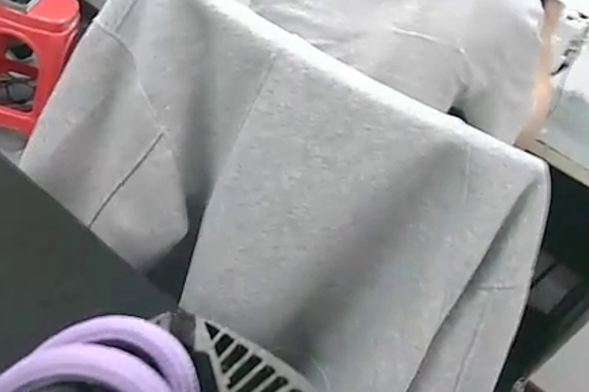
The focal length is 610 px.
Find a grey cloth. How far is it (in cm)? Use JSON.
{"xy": [371, 232], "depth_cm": 58.3}
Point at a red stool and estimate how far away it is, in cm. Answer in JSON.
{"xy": [48, 29], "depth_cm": 170.6}
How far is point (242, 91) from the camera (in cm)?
59.6
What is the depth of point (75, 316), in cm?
53.5
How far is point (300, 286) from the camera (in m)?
0.624
